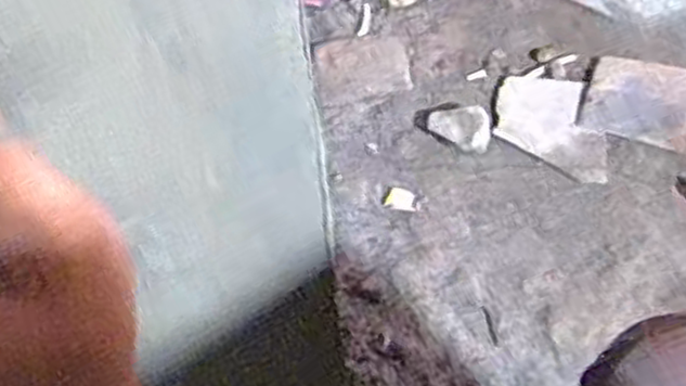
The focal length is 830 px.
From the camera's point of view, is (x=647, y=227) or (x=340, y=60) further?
(x=340, y=60)

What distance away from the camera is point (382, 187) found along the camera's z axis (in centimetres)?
105.6

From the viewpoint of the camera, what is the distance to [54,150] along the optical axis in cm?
30.3

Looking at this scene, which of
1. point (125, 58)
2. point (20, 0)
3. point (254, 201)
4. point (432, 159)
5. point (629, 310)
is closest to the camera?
point (20, 0)

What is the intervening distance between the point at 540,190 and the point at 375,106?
249 mm

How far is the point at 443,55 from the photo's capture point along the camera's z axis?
1.189 metres

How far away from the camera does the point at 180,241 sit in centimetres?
36.7

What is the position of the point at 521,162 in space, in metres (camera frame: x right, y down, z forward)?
(0.224, -0.039, 1.056)

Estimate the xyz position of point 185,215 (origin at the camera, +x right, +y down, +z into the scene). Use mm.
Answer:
(-68, 10, 356)

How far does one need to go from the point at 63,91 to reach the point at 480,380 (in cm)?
68.2

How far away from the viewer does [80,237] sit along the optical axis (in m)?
0.202

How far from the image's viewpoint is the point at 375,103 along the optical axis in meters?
1.136

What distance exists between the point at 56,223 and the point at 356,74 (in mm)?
981

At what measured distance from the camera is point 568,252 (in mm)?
967

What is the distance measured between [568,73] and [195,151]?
2.969 feet

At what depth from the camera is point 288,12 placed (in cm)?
28.2

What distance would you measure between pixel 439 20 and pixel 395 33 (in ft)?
0.229

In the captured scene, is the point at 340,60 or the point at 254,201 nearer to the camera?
the point at 254,201

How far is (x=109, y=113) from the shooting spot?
11.75 inches

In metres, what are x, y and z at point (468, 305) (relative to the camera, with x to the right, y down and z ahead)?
(0.139, 0.124, 0.934)

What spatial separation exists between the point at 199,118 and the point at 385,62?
2.897ft

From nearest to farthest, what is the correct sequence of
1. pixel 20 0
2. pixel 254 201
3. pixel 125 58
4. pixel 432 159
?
pixel 20 0, pixel 125 58, pixel 254 201, pixel 432 159

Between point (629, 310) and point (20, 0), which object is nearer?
point (20, 0)
